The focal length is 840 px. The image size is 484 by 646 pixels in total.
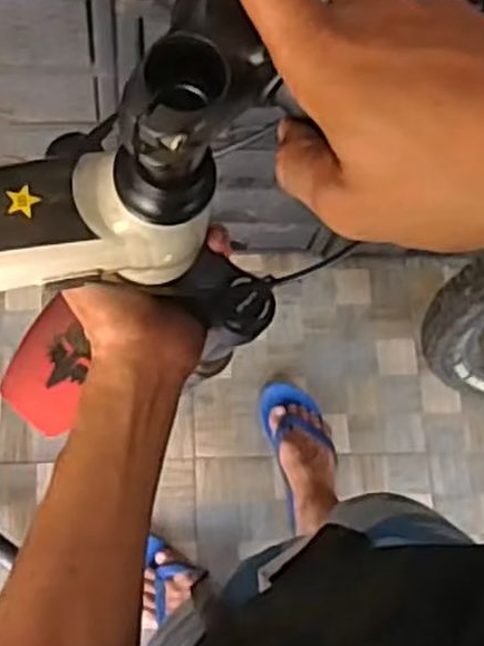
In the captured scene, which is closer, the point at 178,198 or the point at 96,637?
the point at 178,198

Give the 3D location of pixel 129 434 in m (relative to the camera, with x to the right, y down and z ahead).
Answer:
(-0.063, 0.061, 0.468)

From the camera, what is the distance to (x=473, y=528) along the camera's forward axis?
1.458 metres

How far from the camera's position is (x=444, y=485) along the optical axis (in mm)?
1465

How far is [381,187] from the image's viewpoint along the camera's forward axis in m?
0.267

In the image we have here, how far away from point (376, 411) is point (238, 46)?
4.027 feet

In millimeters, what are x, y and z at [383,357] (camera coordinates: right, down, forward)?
(245, 58, 1508)

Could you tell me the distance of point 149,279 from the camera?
1.512 feet

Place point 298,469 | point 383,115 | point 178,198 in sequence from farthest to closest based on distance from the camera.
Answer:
1. point 298,469
2. point 178,198
3. point 383,115

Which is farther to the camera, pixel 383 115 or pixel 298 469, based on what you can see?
pixel 298 469

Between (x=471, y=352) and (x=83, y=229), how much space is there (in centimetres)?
96.5

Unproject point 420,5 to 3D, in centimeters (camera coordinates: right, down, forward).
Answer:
(6.0, -10.6, 28.0)

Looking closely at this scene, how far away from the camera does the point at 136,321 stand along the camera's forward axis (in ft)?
1.557

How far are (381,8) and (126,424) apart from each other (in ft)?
0.890

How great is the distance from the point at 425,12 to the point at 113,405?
10.87 inches

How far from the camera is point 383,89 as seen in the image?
25.8 centimetres

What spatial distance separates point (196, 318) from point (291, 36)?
0.256 meters

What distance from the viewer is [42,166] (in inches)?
15.58

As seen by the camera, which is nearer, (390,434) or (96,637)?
(96,637)

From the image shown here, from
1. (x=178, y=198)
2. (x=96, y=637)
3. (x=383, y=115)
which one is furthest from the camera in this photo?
(x=96, y=637)

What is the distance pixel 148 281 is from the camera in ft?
1.517

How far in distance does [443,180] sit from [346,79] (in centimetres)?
4.5

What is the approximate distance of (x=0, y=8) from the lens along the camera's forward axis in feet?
2.712
